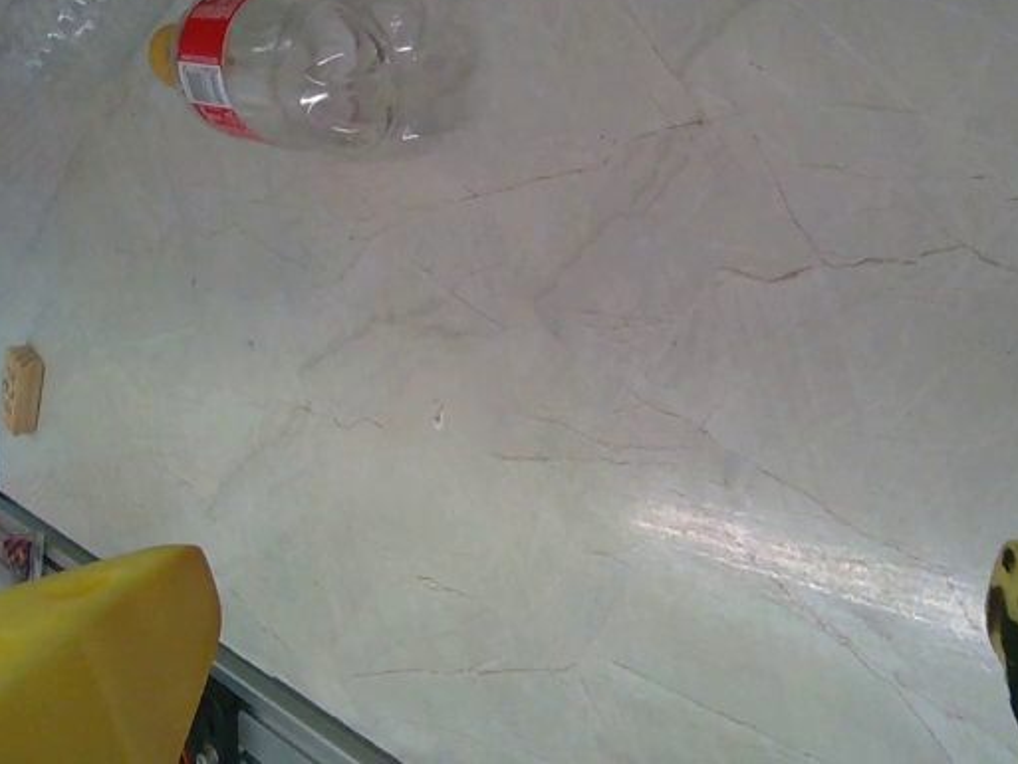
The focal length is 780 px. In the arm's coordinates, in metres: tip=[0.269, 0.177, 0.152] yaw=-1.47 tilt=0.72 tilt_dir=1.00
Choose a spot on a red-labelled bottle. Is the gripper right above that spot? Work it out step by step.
Red-labelled bottle: at (300, 66)
Spot straight below the gripper: (898, 401)
Gap right in the picture ≈ -0.180 m
Gap up in the picture ≈ 0.107 m
Picture right, in the arm's axes = (cos(yaw), sin(yaw)) = (cos(-1.47), sin(-1.47)) = (0.101, -0.995)
Picture up, in the arm's axes = (-sin(yaw), cos(yaw)) = (0.995, 0.101)
Move = gap right × picture right + gap up × picture up = -0.180 × (0.101, -0.995) + 0.107 × (0.995, 0.101) = (0.088, 0.190) m
New position = tip + move = (0.269, 0.177) + (0.088, 0.190) = (0.357, 0.367) m
Length of the move = √(0.088² + 0.190²) = 0.209 m
Lined up (within 0.02 m)? 0.209 ≥ 0.02, so no
